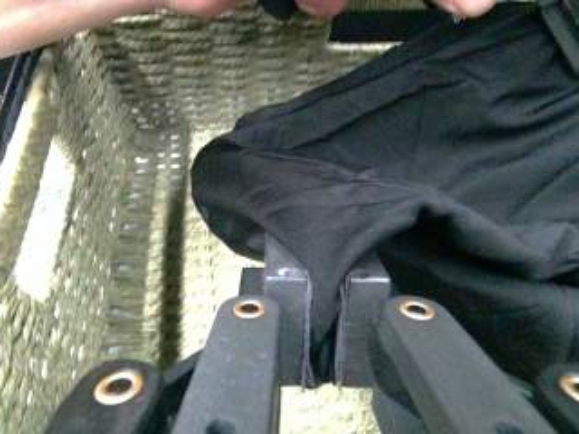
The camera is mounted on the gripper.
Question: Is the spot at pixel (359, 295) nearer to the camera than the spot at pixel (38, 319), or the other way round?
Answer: the spot at pixel (359, 295)

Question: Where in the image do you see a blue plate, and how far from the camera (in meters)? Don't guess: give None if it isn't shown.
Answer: None

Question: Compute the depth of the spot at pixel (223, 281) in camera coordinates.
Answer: 0.244 meters

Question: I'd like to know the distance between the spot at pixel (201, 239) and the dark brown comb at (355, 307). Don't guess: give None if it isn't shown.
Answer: None

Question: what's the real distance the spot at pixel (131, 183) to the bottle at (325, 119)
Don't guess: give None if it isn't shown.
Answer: None

